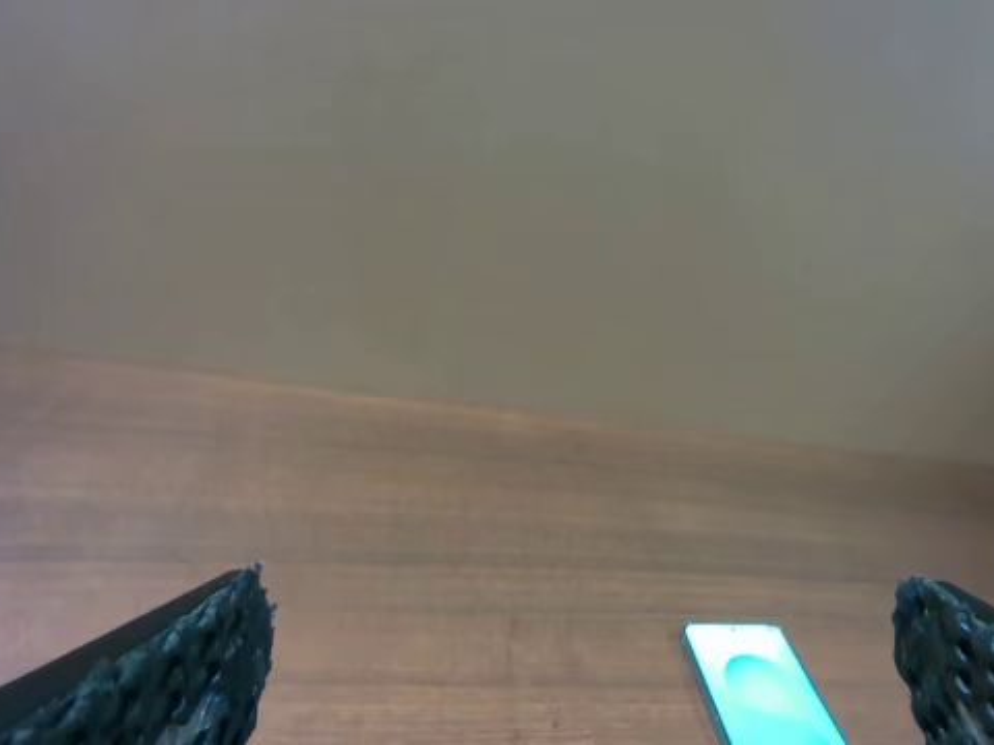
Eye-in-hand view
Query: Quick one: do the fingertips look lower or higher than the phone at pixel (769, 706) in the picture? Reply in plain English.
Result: The fingertips are higher in the picture.
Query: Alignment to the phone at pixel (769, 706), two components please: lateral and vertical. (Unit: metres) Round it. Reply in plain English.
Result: Shift it 0.10 m to the right and 0.26 m down.
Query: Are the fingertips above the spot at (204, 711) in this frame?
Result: Yes.
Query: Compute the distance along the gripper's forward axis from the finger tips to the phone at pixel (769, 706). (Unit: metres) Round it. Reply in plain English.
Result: About 0.18 m, forward only.
